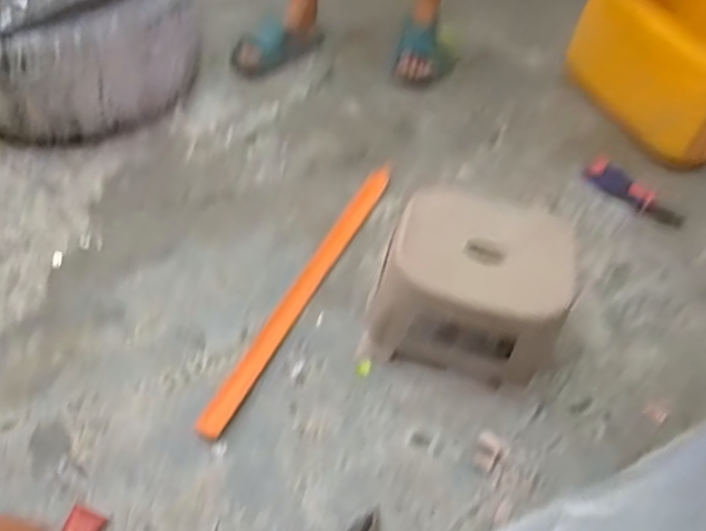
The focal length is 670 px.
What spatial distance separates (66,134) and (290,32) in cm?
54.9

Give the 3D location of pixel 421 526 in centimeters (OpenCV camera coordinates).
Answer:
(8.9, 35.6, 91.9)

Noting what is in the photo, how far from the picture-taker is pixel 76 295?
1.076m

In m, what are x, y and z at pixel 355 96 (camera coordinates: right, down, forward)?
(-0.005, -0.375, 1.557)

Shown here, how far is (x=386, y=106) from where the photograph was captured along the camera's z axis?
1.542 m

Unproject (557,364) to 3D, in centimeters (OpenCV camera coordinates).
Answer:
(31.6, 16.1, 113.6)

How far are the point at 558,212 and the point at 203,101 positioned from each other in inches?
30.32

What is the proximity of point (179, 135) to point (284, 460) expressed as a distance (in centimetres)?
76.2

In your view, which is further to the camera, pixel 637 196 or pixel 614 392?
pixel 637 196

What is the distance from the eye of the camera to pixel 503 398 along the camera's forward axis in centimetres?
107.4

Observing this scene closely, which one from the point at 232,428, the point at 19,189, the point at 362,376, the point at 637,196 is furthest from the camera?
the point at 637,196

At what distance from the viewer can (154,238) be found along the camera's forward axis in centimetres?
118.7

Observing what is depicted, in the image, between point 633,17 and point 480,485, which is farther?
point 633,17

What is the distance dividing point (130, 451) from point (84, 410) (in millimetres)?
102

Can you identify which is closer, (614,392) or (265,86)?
(614,392)

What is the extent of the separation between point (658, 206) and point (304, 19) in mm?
851

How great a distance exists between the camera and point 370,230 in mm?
1287

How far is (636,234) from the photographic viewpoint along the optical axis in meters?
1.362

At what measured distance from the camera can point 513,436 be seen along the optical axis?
1.033 meters

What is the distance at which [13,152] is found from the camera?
128.5cm

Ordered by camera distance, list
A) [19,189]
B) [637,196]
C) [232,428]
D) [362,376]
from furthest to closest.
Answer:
[637,196] > [19,189] > [362,376] > [232,428]

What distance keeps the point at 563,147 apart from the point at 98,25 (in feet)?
3.128

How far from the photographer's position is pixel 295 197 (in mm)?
1328
